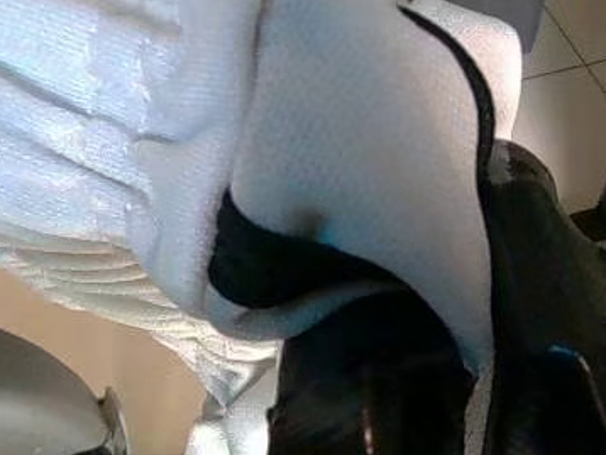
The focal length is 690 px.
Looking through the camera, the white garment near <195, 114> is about 7.1 cm away.
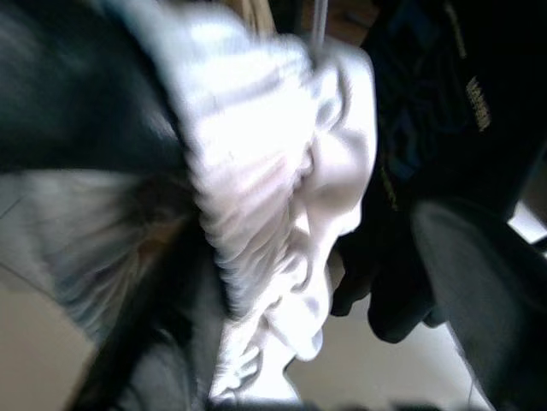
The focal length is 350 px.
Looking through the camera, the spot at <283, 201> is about 8.4 cm away.
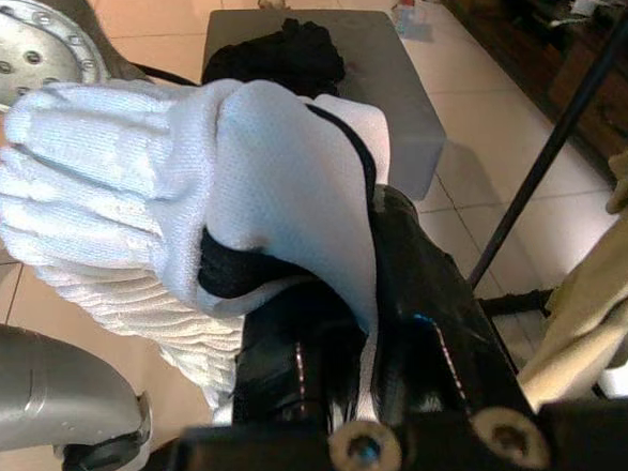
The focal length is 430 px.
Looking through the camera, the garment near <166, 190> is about 7.1 cm away.
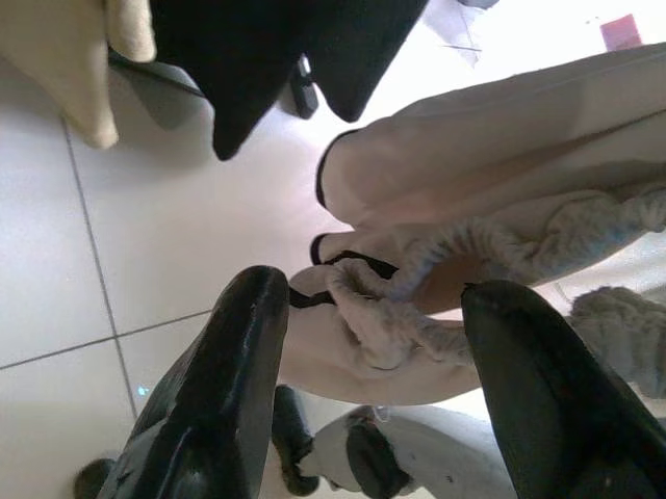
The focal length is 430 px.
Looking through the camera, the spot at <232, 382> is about 6.3 cm away.
